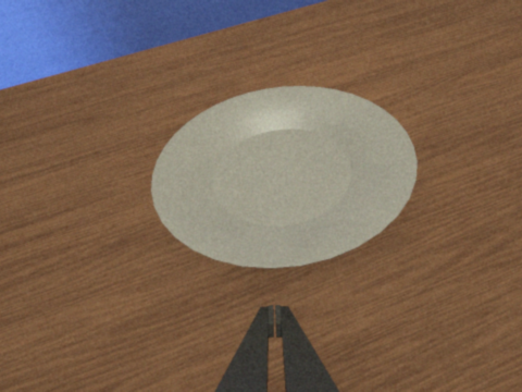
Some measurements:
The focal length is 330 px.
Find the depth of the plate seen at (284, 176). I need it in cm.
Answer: 22cm
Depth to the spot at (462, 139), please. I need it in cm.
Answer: 22cm
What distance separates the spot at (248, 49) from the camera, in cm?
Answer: 36cm
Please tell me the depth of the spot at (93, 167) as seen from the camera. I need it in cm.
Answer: 26cm
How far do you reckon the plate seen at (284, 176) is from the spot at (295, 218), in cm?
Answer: 4cm
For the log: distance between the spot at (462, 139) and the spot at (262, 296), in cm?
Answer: 17cm
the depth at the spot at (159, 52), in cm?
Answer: 39cm
